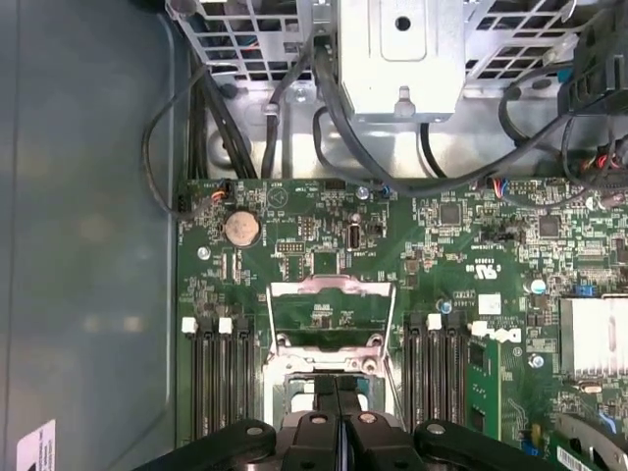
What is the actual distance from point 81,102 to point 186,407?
17.2 centimetres

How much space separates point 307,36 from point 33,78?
0.122 m

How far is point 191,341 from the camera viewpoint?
0.228 meters

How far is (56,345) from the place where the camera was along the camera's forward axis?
0.128 meters

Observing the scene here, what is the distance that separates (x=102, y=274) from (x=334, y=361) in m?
0.126

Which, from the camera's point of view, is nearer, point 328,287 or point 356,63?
point 356,63

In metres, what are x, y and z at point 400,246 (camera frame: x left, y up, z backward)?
(-0.052, -0.004, -0.230)

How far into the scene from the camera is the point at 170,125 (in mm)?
225

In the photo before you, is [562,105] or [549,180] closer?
[562,105]

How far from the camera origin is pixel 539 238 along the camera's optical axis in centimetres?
22.8

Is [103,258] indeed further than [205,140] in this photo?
No

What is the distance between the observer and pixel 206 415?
22.6 centimetres

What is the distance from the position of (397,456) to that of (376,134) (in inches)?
7.68

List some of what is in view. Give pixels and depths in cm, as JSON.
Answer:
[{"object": "cpu cover", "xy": [333, 288], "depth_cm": 22.6}, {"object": "grey case wall", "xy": [89, 246], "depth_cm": 14.7}]

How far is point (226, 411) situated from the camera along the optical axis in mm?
226

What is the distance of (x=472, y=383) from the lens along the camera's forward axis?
0.212 metres

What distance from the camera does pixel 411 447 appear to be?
9.7 centimetres

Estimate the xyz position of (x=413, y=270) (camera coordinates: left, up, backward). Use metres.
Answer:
(-0.059, -0.018, -0.227)
